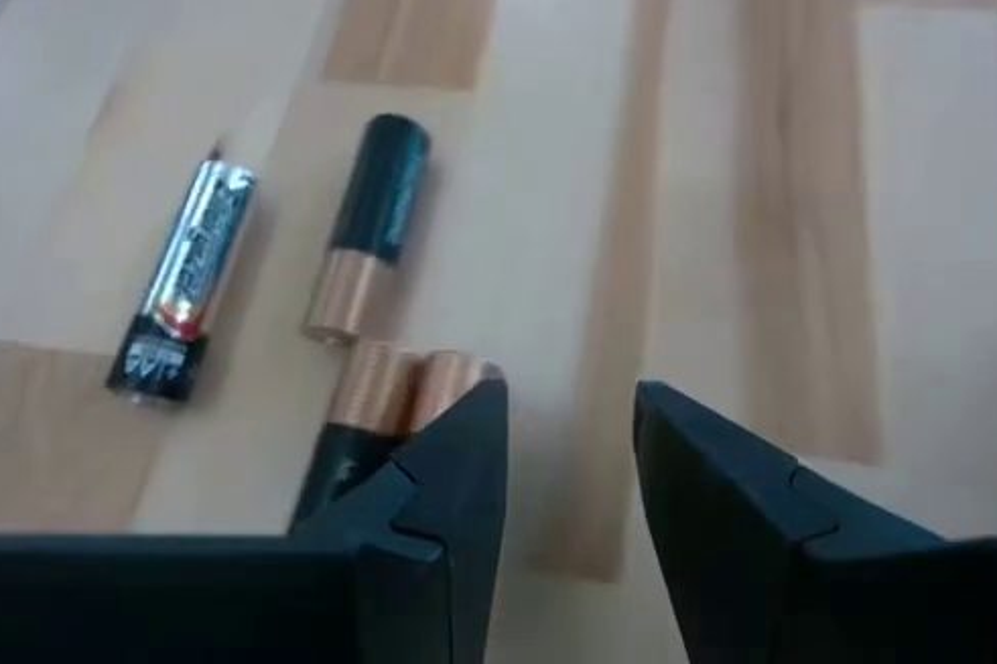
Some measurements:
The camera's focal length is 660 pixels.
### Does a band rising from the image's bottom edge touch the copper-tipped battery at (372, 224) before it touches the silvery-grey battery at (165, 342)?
no

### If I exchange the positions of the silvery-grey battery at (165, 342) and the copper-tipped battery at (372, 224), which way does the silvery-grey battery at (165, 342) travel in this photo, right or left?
right

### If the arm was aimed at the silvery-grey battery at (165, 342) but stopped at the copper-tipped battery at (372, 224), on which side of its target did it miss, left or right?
right

